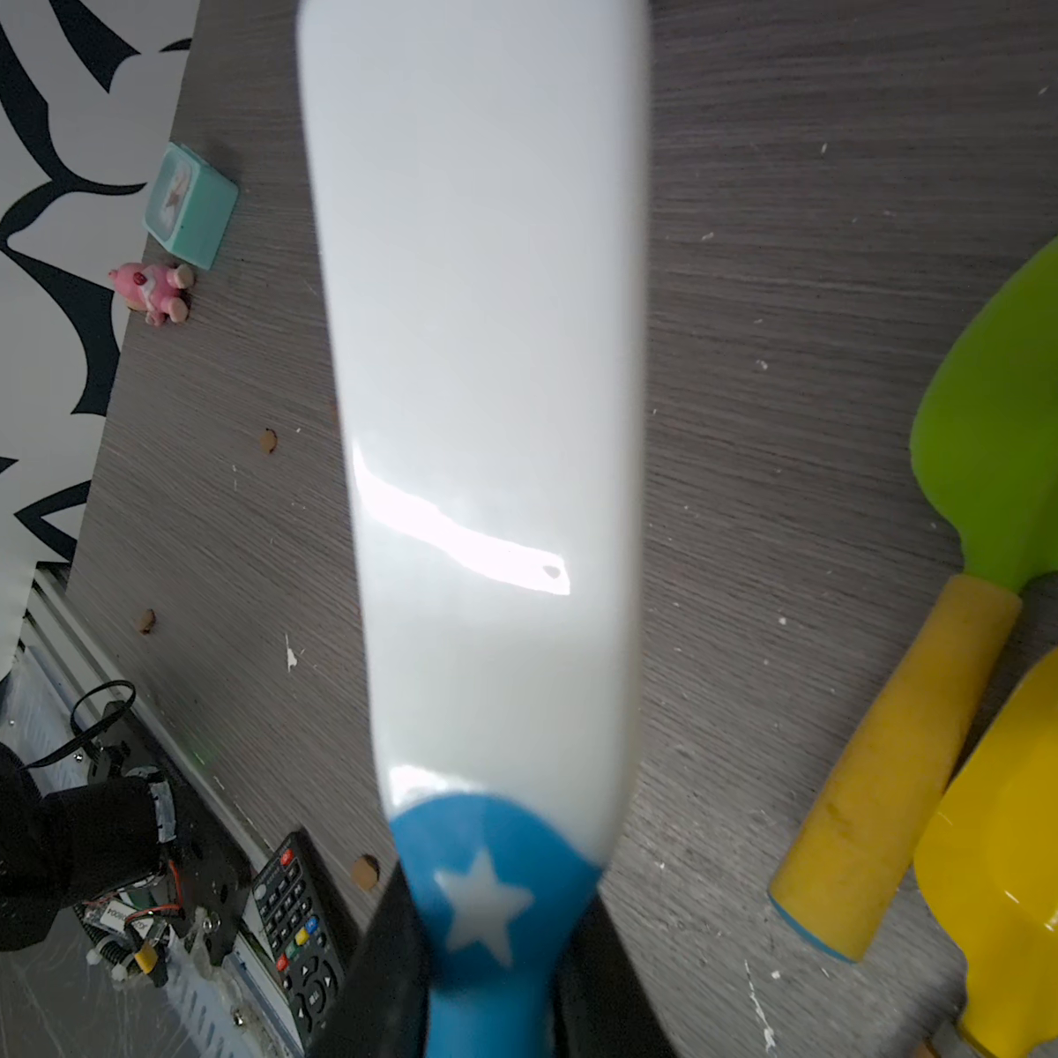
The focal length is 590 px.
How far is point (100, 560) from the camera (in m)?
0.510
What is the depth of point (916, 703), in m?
0.158
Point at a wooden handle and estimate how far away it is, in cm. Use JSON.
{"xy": [850, 853], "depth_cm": 15.6}
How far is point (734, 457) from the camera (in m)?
0.210
